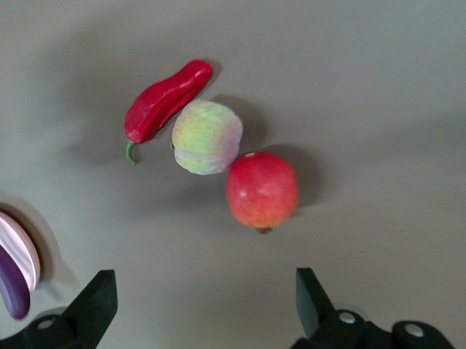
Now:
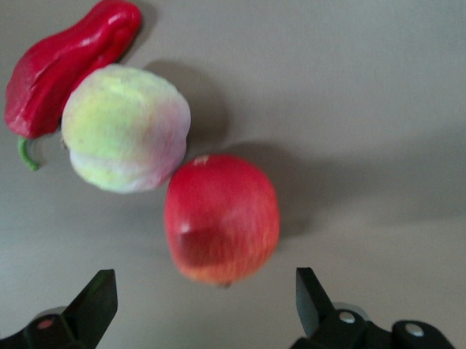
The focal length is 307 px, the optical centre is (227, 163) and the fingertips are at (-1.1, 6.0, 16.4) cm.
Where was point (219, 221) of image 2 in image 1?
[261, 189]
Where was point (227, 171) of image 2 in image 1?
[265, 161]
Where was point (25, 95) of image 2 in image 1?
[142, 117]
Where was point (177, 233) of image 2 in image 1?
[238, 196]
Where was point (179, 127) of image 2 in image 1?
[237, 135]
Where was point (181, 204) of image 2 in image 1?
[239, 179]
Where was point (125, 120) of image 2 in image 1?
[210, 132]
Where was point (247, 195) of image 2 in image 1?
[277, 174]
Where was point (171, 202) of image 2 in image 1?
[233, 178]
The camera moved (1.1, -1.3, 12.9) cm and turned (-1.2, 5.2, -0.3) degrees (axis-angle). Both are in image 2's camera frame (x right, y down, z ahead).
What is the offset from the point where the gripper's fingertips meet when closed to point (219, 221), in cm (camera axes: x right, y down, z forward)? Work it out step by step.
In image 1: (261, 189)
Lens distortion: small
Without the rotation = (261, 189) rotated by (1.2, -5.2, 0.3) degrees = (233, 183)
Shift in y = 183 - 221 = -38 px
Pixels from centre = 183 - 163 = 20 px
Depth = (focal length * move down - pixels from centre * move ahead) / shift = (307 * (-1.3) - 20 * 12.9) / (-38) = (-399.1 - 258) / (-38) = -657.1 / (-38) = 17.3 cm
Right of the camera = (x - centre x) * depth / focal length = (219 - 227) * 17.3 / 307 = -0.5 cm
Down from the camera = (y - centre y) * depth / focal length = (221 - 163) * 17.3 / 307 = 3.3 cm
Offset = (right, down, depth) - fingertips = (-0.5, 3.3, 17.3) - (-1.1, 6.0, 16.4) = (0.6, -2.7, 0.9) cm
Between the fingers? no
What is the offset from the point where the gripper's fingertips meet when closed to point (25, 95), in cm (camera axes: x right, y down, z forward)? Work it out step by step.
In image 1: (142, 117)
Lens distortion: small
Without the rotation = (142, 117) rotated by (1.2, -5.2, 0.3) degrees = (111, 108)
Shift in x = 111 - 25 = 86 px
Pixels from centre = 111 - 227 = -116 px
Depth = (focal length * move right - pixels from centre * move ahead) / shift = (307 * 1.1 - (-116) * 12.9) / 86 = (337.7 - (-1496.4)) / 86 = 1834.1 / 86 = 21.3 cm
Right of the camera = (x - centre x) * depth / focal length = (25 - 227) * 21.3 / 307 = -14.0 cm
Down from the camera = (y - centre y) * depth / focal length = (95 - 163) * 21.3 / 307 = -4.7 cm
Offset = (right, down, depth) - fingertips = (-14.0, -4.7, 21.3) - (-1.1, 6.0, 16.4) = (-12.9, -10.7, 4.9) cm
Between the fingers? no
